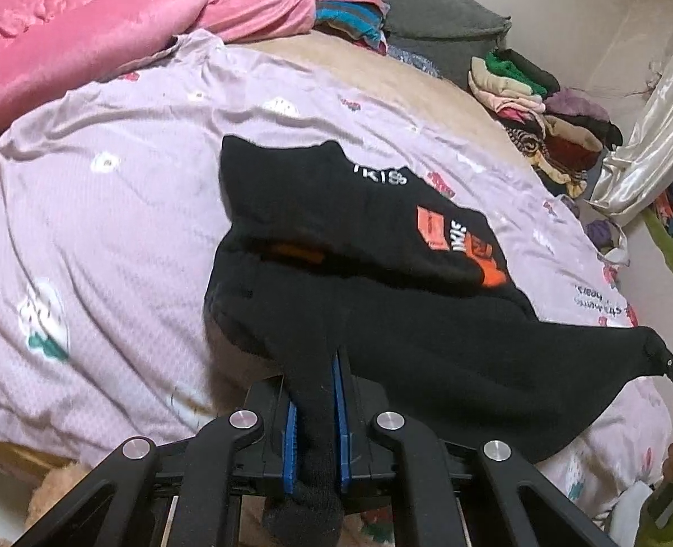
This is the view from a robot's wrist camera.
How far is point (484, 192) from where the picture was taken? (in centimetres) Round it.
64 centimetres.
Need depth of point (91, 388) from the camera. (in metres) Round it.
0.16 metres.
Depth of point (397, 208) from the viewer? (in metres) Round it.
0.41 metres.
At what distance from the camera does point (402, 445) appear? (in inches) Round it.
3 inches.
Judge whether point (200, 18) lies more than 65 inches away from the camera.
No.
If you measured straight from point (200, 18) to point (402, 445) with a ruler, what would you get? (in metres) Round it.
1.00 metres.
